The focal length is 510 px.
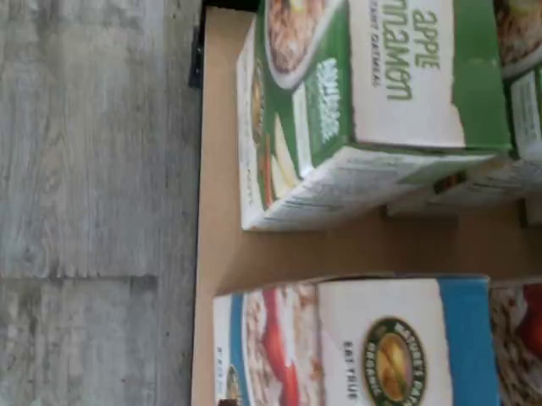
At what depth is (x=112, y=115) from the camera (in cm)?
44.4

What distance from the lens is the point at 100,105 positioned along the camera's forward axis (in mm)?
444

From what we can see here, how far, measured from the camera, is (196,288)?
1.159ft

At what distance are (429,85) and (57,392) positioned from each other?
35.6 cm

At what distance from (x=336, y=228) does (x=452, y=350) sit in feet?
0.711

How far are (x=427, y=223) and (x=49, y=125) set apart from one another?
0.320 metres

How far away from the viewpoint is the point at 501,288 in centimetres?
25.1

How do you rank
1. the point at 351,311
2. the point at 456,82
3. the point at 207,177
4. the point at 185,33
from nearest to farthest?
1. the point at 351,311
2. the point at 456,82
3. the point at 207,177
4. the point at 185,33

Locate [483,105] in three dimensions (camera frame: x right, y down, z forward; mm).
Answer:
(75, -39, 187)

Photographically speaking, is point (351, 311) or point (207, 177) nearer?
point (351, 311)

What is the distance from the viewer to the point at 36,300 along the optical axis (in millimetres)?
402

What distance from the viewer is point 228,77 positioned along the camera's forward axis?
38.5cm

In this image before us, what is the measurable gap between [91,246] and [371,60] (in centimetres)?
31.3

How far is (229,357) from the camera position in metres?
0.268

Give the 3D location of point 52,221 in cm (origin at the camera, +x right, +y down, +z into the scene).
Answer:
(-18.3, 0.7, 41.6)

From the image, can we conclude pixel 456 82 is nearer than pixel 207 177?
Yes

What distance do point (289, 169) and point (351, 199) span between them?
0.129 feet

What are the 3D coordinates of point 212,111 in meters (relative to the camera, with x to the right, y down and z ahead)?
(-0.049, -0.075, 0.378)

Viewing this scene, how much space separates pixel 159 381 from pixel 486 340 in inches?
12.02

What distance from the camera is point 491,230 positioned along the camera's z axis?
0.404 meters

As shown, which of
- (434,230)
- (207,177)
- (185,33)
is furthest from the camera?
(185,33)

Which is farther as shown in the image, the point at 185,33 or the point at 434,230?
the point at 185,33

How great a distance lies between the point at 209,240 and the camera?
1.180ft
